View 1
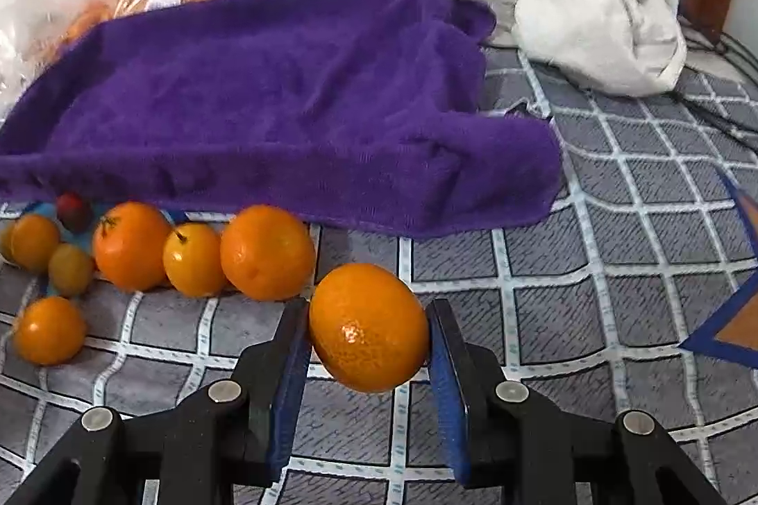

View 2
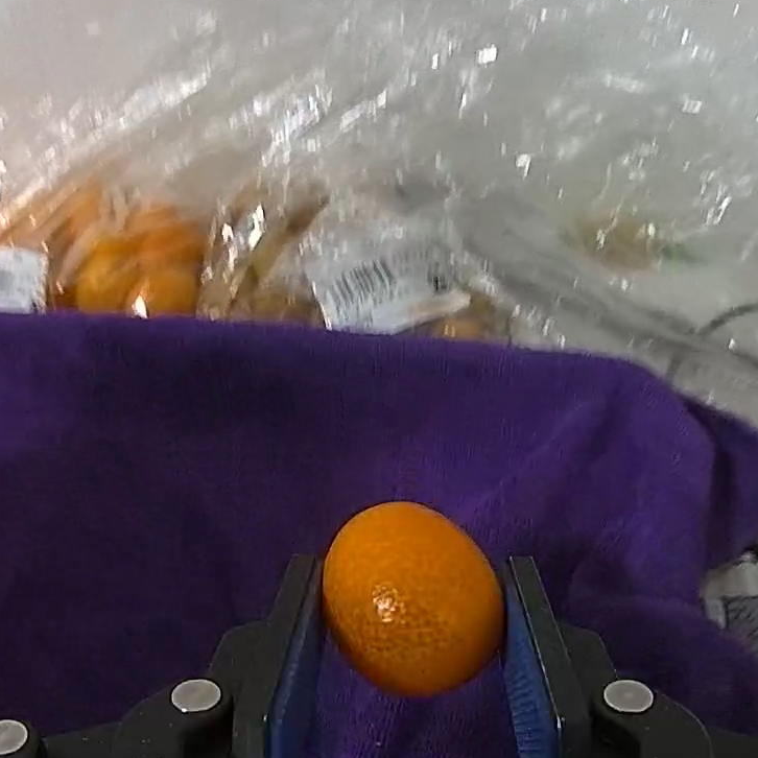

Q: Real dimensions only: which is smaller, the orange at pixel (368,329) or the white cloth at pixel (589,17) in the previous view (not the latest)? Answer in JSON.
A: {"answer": "orange"}
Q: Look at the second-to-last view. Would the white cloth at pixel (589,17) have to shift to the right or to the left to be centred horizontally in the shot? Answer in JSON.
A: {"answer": "left"}
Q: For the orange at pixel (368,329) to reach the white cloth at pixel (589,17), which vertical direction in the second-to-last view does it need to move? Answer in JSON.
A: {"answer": "up"}
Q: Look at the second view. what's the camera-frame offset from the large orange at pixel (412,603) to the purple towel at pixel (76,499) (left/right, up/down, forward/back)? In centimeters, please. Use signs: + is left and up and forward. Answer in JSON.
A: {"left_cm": 11.5, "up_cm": 0.1, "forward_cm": 9.7}
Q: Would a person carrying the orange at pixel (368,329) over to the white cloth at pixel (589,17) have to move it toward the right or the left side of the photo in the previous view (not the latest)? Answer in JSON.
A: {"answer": "right"}
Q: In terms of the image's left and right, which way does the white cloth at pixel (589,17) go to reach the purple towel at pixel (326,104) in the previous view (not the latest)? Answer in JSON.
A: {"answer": "left"}
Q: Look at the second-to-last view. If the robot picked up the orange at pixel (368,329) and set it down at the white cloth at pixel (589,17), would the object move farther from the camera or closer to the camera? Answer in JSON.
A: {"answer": "farther"}
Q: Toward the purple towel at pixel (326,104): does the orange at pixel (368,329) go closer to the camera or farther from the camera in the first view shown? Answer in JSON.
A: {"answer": "farther"}
